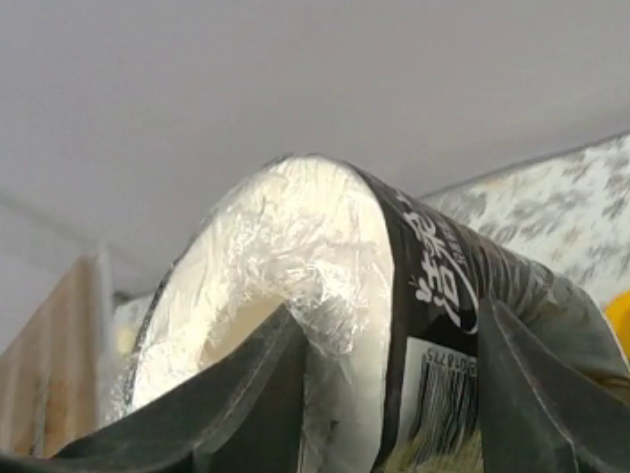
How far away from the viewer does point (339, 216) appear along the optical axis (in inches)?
5.77

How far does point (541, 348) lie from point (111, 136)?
1.988 feet

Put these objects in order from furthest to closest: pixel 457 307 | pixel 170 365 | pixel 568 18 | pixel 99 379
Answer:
pixel 568 18 > pixel 99 379 > pixel 170 365 > pixel 457 307

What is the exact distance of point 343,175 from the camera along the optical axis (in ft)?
0.496

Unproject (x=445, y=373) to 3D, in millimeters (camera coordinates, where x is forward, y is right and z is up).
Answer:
(132, 25, -26)

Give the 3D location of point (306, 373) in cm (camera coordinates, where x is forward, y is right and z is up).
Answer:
(13.1, -0.1, -2.5)

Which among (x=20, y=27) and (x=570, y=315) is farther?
(x=20, y=27)

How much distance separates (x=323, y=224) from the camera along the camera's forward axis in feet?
0.489

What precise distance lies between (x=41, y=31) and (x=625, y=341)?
0.474m

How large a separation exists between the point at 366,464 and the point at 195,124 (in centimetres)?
52.8

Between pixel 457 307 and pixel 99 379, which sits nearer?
pixel 457 307

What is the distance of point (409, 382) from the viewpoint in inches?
4.93

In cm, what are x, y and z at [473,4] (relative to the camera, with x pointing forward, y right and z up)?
(44.8, 10.4, 15.2)

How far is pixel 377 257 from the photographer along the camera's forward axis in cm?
13.5

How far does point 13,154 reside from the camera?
2.369ft

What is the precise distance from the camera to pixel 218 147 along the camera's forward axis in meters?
0.646

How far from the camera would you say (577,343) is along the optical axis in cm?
17.8

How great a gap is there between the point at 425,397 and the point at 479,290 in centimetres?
3.2

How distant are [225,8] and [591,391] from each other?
459 mm

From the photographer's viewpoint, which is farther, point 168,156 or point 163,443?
point 168,156

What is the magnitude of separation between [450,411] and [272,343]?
0.041 m

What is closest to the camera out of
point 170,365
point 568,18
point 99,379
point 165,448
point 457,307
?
point 165,448

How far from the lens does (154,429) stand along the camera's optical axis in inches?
3.25
